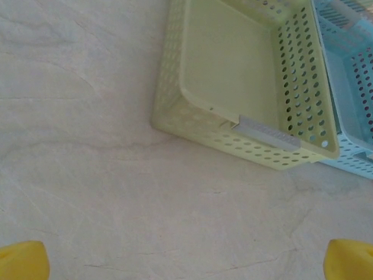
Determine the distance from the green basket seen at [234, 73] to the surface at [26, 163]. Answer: 29.1 centimetres
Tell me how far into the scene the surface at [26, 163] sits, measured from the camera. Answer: 24.8 centimetres
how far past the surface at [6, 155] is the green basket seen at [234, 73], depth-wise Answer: 18.3 centimetres
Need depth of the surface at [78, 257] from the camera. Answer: 24.0 centimetres
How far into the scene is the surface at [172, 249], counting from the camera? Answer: 28.3 centimetres
